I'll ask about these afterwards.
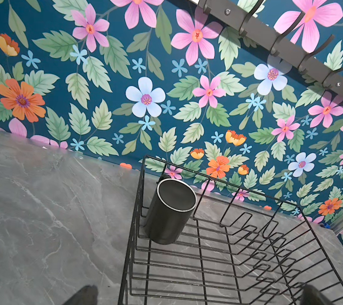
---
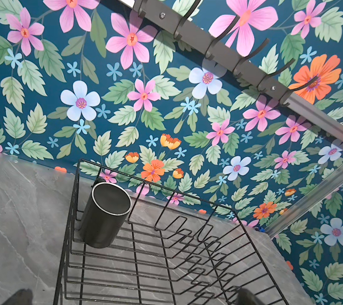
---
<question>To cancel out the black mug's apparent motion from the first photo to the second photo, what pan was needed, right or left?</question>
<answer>left</answer>
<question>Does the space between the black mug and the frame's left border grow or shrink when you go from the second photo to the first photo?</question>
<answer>grow</answer>
